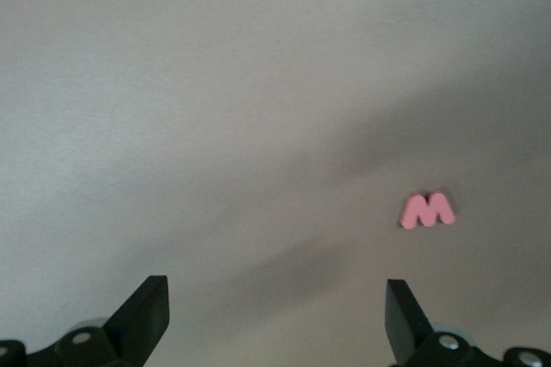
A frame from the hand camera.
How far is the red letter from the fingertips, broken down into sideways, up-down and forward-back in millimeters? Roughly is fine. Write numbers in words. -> right: ninety-one millimetres, up: eighteen millimetres, forward: ninety-two millimetres
